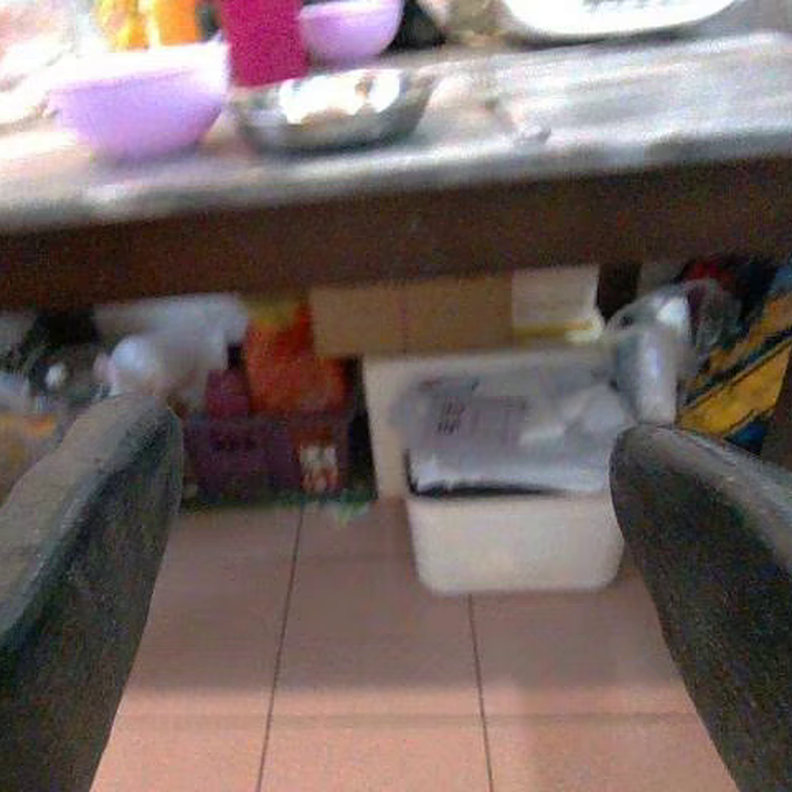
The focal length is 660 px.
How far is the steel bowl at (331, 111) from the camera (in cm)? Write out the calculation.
True size ≈ 13.5 cm
Edges: (237, 125), (428, 98)
Size in pixels = √((428 − 237)² + (125 − 98)²) = 193 px
Distance from the camera = focal length × true size ÷ size in pixels = 660 × 13.5 ÷ 193 = 46.2 cm
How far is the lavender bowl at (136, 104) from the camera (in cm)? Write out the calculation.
True size ≈ 12.2 cm
Edges: (58, 113), (225, 94)
Size in pixels = √((225 − 58)² + (113 − 94)²) = 168 px
Distance from the camera = focal length × true size ÷ size in pixels = 660 × 12.2 ÷ 168 = 47.9 cm
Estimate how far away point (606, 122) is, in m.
0.45
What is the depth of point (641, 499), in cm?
9.4
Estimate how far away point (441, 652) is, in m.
0.94
